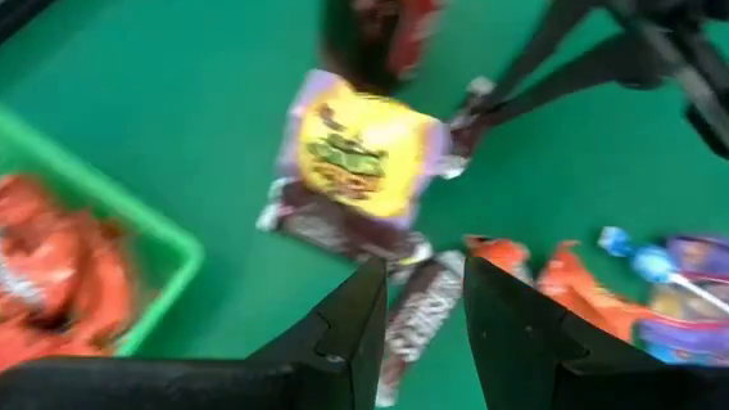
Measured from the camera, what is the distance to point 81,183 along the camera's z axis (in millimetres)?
167

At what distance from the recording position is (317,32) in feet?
0.863

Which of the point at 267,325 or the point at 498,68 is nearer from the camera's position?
the point at 267,325

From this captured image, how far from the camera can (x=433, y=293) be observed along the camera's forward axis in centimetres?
22.3

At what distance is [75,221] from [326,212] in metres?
0.111

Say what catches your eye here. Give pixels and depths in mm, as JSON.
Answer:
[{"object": "yellow packet", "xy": [358, 161], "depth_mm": 221}]

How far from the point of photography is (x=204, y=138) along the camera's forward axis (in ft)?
0.768

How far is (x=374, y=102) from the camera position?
0.751 ft

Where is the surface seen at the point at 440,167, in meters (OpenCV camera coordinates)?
(0.038, -0.018, 0.206)

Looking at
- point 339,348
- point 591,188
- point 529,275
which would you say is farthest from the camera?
point 591,188

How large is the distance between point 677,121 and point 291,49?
0.274m

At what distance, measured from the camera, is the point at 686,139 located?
0.289 metres

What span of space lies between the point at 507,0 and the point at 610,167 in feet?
0.455

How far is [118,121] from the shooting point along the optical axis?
0.229 m

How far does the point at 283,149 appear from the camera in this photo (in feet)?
0.784

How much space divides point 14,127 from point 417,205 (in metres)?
0.190

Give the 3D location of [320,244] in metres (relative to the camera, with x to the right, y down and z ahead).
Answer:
(-0.023, 0.021, 0.222)

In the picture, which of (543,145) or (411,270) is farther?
(543,145)
